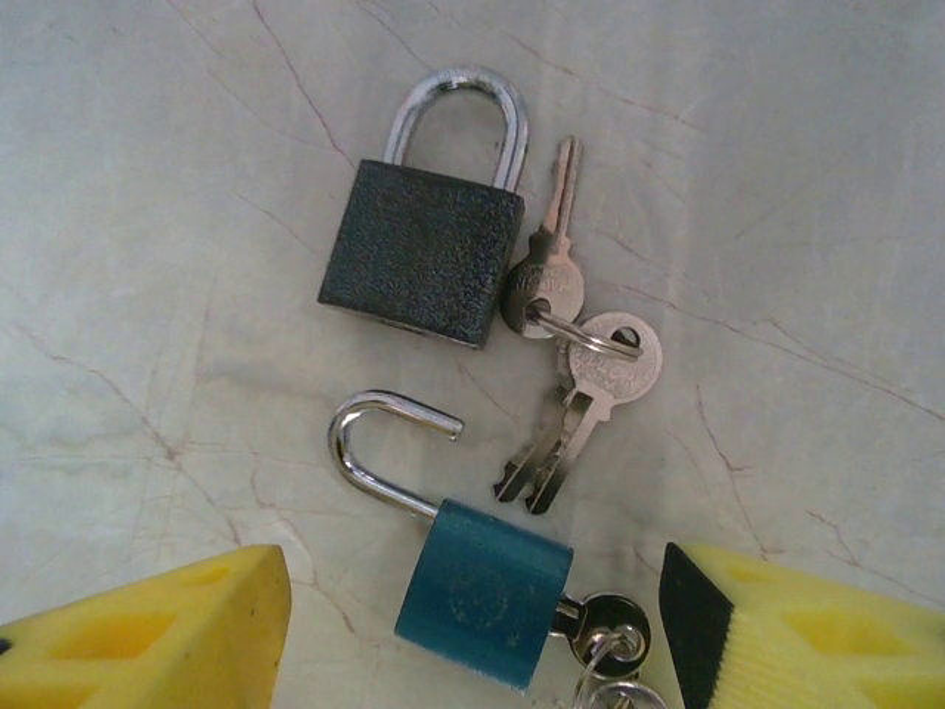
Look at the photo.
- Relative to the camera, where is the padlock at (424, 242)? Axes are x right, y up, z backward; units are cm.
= (-0.7, 2.0, -10.1)
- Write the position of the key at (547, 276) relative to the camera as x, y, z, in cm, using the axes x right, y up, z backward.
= (1.5, 1.5, -10.7)
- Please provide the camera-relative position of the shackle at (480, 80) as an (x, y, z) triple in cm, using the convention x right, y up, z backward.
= (0.3, 5.2, -10.8)
